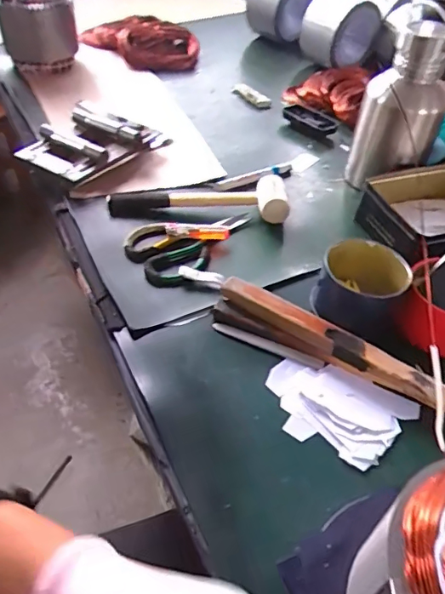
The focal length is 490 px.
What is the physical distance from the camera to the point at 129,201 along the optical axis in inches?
28.32

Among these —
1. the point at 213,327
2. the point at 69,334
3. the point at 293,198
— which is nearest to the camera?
the point at 213,327

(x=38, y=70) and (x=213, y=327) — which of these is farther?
(x=38, y=70)

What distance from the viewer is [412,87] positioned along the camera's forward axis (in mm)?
707

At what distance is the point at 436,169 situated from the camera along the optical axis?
0.751 metres

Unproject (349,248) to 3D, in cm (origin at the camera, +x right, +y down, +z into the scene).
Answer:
(15.5, -6.0, 59.7)

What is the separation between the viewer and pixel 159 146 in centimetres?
85.5

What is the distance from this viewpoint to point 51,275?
1.720 meters

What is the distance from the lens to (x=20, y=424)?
1327 millimetres

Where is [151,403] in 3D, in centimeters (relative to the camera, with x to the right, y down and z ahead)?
(-7.2, 10.7, 49.6)

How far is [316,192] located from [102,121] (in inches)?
14.84

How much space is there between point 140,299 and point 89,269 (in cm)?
9.1

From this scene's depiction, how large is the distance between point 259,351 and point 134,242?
24.1 cm

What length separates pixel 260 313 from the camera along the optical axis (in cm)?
56.5

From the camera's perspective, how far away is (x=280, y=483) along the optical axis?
458 millimetres

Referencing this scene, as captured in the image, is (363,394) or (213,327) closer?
(363,394)

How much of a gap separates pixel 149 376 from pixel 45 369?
1.030 m

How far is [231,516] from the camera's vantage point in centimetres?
43.0

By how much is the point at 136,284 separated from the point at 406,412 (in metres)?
0.341

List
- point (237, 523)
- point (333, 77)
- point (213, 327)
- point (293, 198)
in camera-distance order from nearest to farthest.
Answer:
point (237, 523) < point (213, 327) < point (293, 198) < point (333, 77)

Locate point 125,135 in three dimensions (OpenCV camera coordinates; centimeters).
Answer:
(-16.0, -26.6, 80.2)

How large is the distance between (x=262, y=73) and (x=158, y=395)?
39.34 inches

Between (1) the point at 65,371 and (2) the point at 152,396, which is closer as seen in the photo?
(2) the point at 152,396
